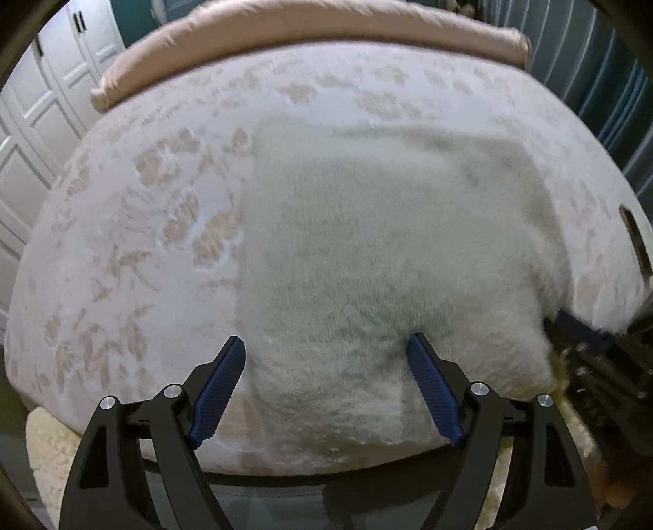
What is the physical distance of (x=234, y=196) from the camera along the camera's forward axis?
0.768 feet

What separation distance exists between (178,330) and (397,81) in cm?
50.1

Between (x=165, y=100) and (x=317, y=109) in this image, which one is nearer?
(x=317, y=109)

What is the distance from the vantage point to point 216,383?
0.267ft

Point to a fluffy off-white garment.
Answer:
[387, 245]

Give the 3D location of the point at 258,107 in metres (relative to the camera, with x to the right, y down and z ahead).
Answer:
(-0.105, -0.254, 0.315)

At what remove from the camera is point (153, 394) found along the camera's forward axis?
0.508ft

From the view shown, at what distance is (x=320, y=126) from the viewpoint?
0.919 feet

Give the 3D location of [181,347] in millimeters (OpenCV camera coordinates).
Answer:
(-116, 59, 171)

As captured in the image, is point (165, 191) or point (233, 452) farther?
point (165, 191)

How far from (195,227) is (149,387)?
0.155m

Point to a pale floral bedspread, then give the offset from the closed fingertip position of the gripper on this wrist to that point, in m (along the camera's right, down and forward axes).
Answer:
[135,245], offset (-0.210, -0.066, 0.086)

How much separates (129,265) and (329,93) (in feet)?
1.206

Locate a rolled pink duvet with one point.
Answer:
(310,28)

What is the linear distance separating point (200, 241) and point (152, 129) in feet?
1.111

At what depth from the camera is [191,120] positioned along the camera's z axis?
0.322 metres

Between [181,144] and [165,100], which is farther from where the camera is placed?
[165,100]

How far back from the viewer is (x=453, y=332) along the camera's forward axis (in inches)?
4.85

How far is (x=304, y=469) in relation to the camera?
140 millimetres

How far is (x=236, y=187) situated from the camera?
24.0 cm
